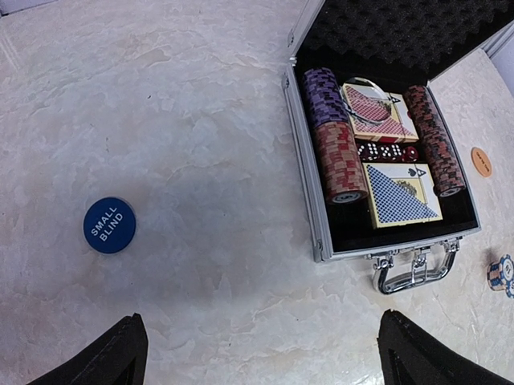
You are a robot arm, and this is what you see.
<question>Can you tell which is nearer the fingertips, the blue disc located at (x=109, y=220) or the glossy chrome handle located at (x=420, y=276)?</question>
<answer>The blue disc.</answer>
<question>which direction should the robot hand go, and how much, to face the case located at (x=398, y=44) straight on
Answer in cm. A rough figure will do. Say it as you would aloud.</question>
<answer>Right by sixteen centimetres, then up by twelve centimetres.</answer>
<question>How far must I push the gripper forward so the fingertips line up with the case located at (x=398, y=44) in cm? A rough figure will do. Say it as you would aloud.</question>
<answer>Twenty-five centimetres.</answer>
